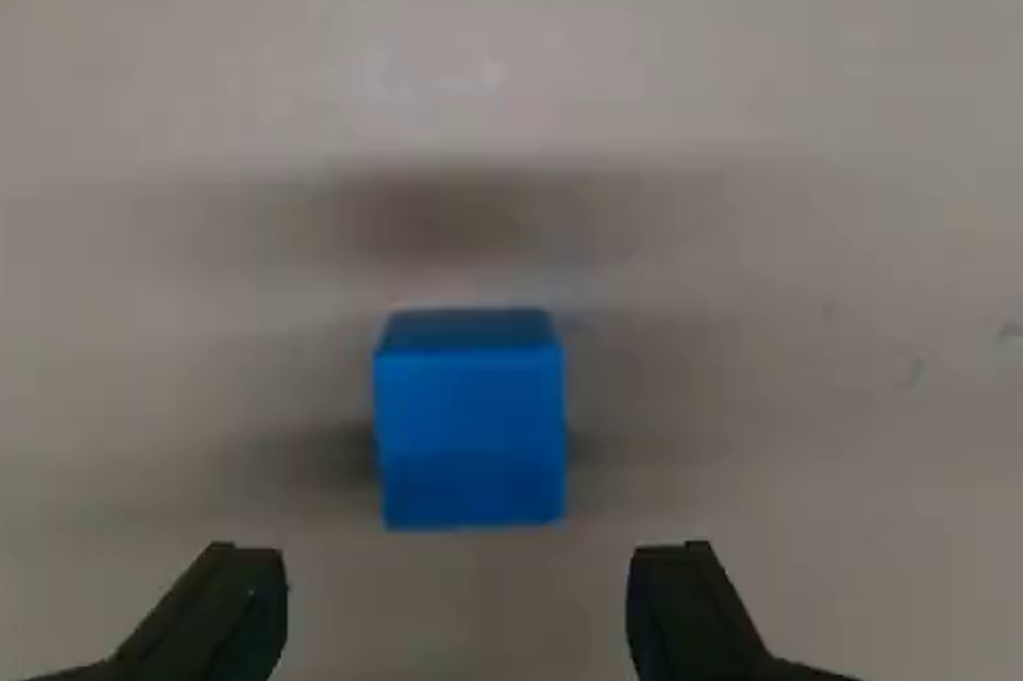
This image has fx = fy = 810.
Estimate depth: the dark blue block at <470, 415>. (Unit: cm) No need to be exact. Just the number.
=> 21
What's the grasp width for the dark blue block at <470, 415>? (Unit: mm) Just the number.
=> 49
